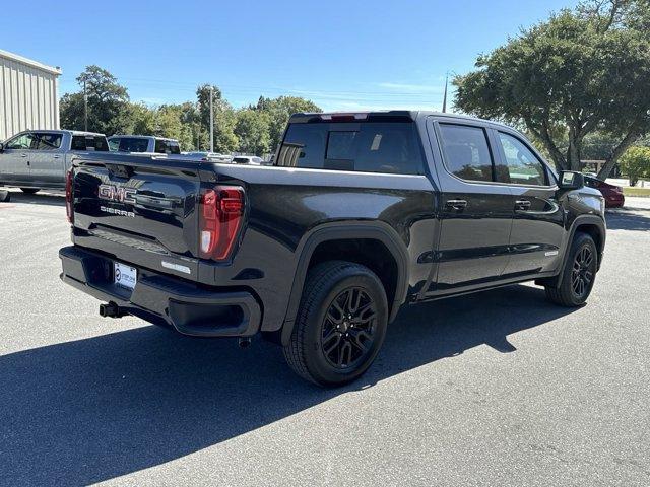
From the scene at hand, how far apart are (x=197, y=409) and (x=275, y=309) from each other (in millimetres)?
816

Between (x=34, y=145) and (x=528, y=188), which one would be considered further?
(x=34, y=145)

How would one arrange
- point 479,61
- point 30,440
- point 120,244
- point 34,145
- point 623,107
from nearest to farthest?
point 30,440 < point 120,244 < point 34,145 < point 623,107 < point 479,61

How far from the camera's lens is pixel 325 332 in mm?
3723

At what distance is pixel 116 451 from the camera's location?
9.63 feet

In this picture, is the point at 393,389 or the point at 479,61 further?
the point at 479,61

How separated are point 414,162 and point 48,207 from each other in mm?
12644

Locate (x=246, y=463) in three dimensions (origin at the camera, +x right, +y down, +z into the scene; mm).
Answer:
(-406, 1134, 2896)

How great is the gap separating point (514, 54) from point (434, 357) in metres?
22.4

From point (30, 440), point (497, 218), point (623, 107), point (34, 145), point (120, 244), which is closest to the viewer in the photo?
point (30, 440)

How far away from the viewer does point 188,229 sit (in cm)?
315

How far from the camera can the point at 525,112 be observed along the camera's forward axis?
2559cm

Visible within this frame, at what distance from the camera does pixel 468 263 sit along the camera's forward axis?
4.65 meters

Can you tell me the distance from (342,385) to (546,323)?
277 centimetres

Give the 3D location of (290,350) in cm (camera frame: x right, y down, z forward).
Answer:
(-22, 69, 362)

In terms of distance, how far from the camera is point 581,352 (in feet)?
15.7

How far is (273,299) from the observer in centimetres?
331

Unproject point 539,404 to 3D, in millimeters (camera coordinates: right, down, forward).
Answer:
(1431, 1073, 3742)

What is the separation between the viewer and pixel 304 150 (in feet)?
17.0

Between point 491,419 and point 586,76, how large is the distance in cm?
2139

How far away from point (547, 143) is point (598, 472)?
25893 mm

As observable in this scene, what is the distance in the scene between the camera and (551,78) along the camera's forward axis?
71.9ft
